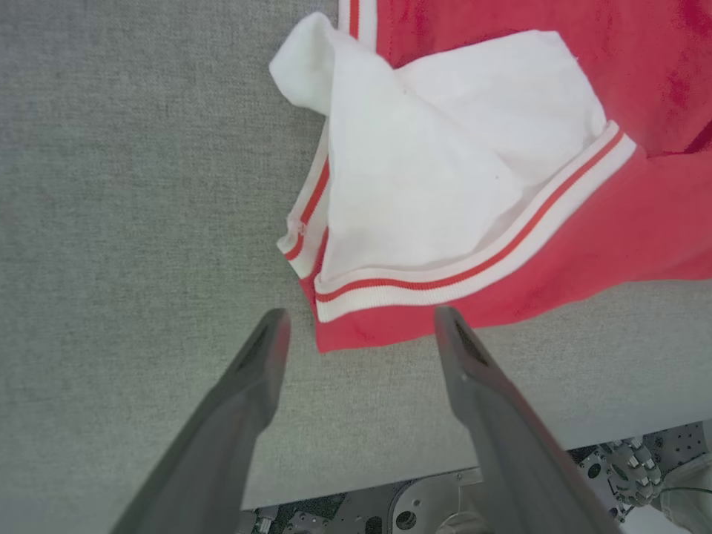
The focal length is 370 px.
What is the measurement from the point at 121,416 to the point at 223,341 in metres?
0.058

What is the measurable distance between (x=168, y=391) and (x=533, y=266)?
0.612 ft

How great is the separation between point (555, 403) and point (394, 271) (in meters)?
0.134

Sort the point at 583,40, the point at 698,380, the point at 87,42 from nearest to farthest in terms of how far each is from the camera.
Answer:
1. the point at 87,42
2. the point at 583,40
3. the point at 698,380

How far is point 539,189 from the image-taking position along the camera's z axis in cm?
17.8

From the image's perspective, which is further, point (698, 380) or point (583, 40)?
point (698, 380)

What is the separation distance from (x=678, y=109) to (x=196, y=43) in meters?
0.243

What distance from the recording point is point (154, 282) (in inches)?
6.13

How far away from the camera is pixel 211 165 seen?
15.1 centimetres

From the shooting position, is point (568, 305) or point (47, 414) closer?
point (47, 414)

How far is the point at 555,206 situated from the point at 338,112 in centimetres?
11.8

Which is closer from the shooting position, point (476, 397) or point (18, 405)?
point (476, 397)

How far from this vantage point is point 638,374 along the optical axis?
22.2cm

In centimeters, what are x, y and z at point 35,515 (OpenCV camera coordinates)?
(-15.2, 11.8, 17.1)

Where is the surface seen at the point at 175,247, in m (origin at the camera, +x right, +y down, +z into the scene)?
(-0.075, -0.008, 0.154)

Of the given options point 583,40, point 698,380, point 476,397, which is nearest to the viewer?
point 476,397

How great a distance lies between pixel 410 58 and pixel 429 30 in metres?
0.015

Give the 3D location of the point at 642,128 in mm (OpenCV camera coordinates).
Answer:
(154, -75, 186)

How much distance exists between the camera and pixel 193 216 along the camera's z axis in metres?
0.153

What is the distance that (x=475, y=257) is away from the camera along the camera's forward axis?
6.93 inches

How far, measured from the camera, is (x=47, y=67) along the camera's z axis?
0.135m

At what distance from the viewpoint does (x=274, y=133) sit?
153 mm

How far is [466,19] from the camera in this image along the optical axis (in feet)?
0.516
